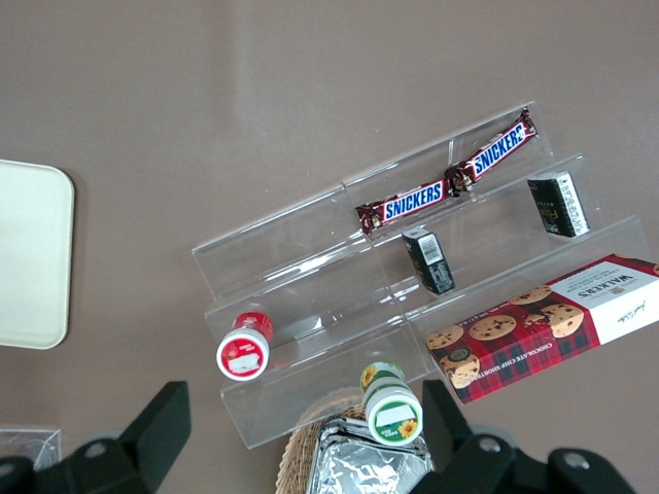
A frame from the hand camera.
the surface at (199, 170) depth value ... 55.2 cm
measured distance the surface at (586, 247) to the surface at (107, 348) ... 64.3 cm
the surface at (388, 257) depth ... 58.5 cm
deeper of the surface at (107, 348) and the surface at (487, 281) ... The surface at (107, 348)
